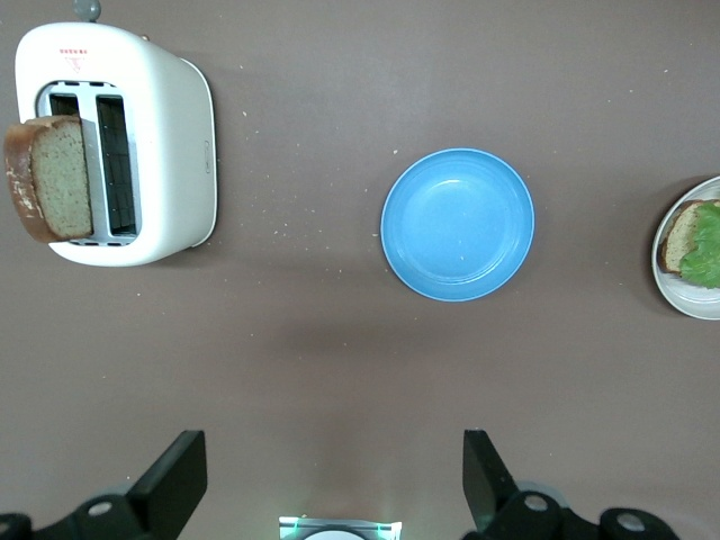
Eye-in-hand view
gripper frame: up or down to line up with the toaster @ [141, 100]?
up
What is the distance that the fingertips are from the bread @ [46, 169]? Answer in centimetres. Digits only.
35.0
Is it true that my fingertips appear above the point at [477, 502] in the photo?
Yes.
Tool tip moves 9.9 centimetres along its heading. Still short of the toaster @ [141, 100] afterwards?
Yes.
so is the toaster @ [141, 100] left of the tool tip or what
Yes.
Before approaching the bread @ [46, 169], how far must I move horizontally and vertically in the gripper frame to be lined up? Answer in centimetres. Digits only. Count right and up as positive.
-25.2, 13.2
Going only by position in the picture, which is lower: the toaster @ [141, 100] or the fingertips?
The fingertips.
